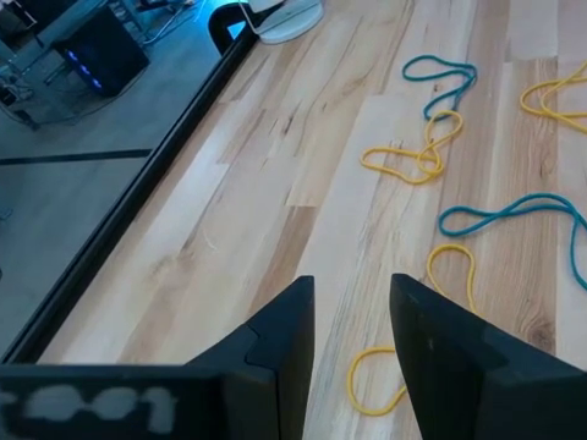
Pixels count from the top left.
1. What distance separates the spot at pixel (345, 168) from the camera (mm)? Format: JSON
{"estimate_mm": 360}
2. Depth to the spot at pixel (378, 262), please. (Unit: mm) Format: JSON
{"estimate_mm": 284}
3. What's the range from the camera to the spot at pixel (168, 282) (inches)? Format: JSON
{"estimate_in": 14.3}
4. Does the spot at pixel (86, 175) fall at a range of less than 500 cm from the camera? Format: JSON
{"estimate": true}
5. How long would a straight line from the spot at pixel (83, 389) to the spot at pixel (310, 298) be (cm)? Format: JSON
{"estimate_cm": 5.9}
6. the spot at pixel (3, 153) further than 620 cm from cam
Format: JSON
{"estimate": false}
